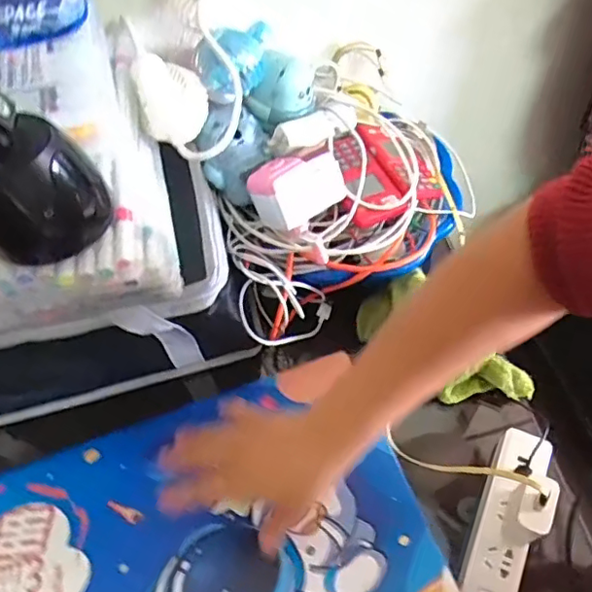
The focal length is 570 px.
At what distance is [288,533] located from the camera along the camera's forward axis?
47.4cm

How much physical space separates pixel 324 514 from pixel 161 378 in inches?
9.57

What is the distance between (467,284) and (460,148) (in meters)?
0.631

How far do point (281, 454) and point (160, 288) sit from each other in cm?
16.5

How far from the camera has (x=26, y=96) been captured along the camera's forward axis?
1.461 feet

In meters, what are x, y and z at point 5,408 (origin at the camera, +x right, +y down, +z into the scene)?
(-0.293, 0.115, 0.599)

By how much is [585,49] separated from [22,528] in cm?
82.0

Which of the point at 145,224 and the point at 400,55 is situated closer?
the point at 145,224

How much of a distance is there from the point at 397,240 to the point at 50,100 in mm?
325

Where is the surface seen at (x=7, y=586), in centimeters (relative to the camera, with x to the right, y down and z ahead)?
(-23.9, 24.2, 48.9)

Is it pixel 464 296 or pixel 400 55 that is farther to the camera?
pixel 400 55

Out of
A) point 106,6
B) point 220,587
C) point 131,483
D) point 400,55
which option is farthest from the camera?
point 400,55

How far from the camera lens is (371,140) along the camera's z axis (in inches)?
24.32

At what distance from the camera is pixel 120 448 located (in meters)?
0.557

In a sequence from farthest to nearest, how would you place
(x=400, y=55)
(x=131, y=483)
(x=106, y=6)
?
1. (x=400, y=55)
2. (x=106, y=6)
3. (x=131, y=483)

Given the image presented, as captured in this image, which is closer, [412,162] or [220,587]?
[220,587]

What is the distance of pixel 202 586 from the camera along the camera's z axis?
1.508 ft

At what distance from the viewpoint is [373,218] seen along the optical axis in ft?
1.889

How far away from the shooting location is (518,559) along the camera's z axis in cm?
47.1

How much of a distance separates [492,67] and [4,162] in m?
0.667

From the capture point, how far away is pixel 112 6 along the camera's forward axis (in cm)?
59.1

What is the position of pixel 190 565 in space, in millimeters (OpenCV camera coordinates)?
(-86, 222, 473)

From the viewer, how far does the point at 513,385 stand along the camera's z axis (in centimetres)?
57.3
